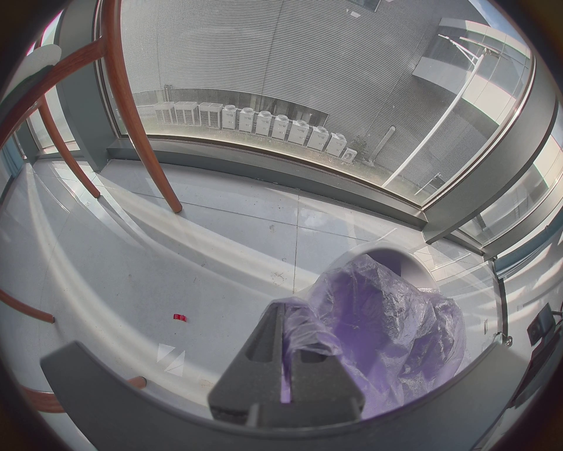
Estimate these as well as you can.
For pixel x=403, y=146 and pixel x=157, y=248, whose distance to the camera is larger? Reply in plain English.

Comparing how far pixel x=403, y=146 and pixel x=157, y=248 are from the camera, the farther is pixel x=403, y=146.

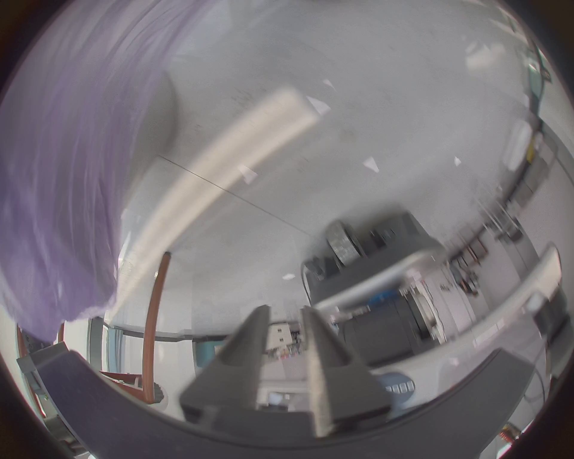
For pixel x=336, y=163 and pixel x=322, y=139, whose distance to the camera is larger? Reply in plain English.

Comparing how far pixel x=336, y=163 and pixel x=322, y=139 are from the camera, the farther is pixel x=336, y=163.

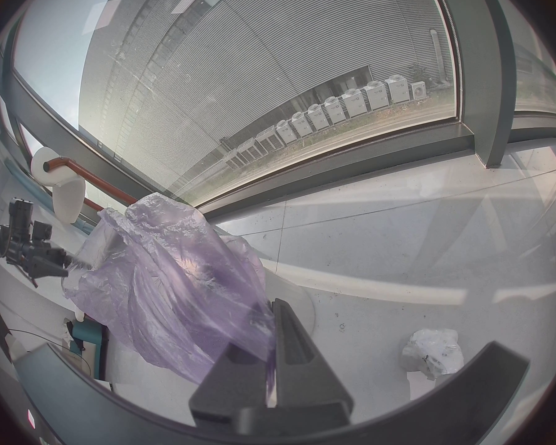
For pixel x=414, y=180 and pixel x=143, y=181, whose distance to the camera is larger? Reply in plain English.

Comparing how far pixel x=414, y=180 and pixel x=143, y=181 are from the camera, the farther is pixel x=143, y=181.

